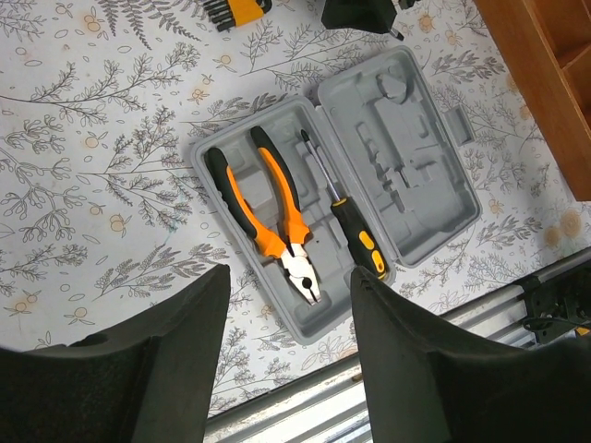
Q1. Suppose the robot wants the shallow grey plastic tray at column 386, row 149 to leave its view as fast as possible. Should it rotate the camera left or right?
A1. Left.

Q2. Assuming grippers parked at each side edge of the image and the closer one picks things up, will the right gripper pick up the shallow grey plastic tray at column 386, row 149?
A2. Yes.

